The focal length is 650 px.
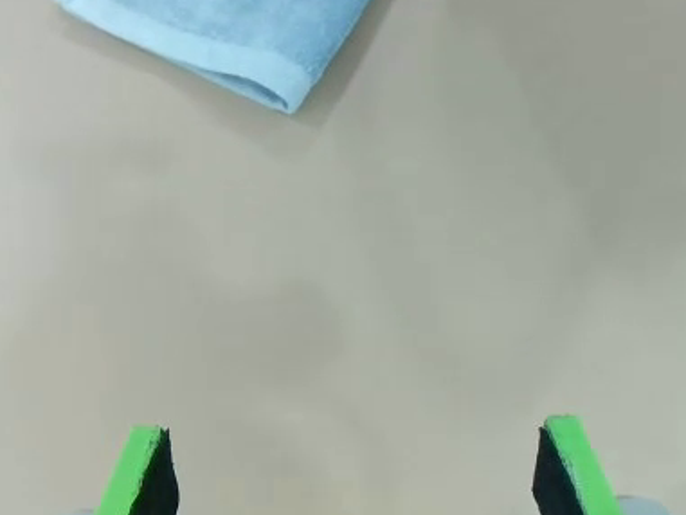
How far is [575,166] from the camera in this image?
1.106 feet

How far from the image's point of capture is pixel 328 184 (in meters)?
0.334

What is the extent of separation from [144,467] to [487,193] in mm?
255

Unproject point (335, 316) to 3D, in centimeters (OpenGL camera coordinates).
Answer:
(-0.4, -2.9, -32.6)

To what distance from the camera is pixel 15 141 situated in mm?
336

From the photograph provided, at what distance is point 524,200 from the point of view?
33.4 cm

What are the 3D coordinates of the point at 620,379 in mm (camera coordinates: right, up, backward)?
(147, -65, -323)

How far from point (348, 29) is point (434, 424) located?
0.211 metres

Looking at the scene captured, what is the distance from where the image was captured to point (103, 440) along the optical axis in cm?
31.6

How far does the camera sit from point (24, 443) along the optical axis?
0.315 metres

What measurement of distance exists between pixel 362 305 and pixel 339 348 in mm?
25

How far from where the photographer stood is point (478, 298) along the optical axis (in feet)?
1.074

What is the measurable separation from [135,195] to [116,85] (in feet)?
0.214

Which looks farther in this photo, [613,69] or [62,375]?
[613,69]

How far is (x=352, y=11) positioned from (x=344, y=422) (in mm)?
217

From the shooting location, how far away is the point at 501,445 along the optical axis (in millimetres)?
318

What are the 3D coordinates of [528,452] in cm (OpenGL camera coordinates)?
(9.5, -10.1, -31.8)

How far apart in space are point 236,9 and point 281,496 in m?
0.261

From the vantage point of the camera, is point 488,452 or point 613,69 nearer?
point 488,452

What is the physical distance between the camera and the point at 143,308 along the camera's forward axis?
12.79 inches

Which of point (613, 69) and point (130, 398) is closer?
point (130, 398)
